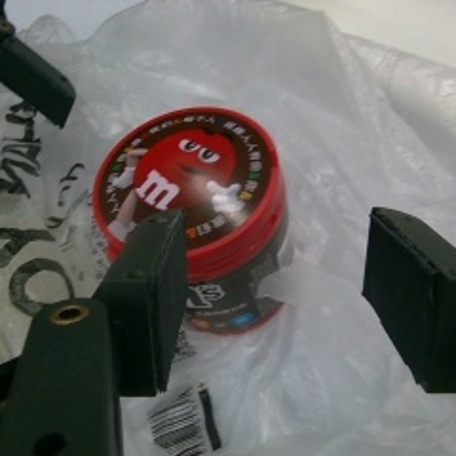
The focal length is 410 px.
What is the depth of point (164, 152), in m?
0.141
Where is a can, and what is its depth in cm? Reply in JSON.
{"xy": [194, 164], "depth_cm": 13.5}
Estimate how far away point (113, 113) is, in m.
0.232
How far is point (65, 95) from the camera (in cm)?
20.2
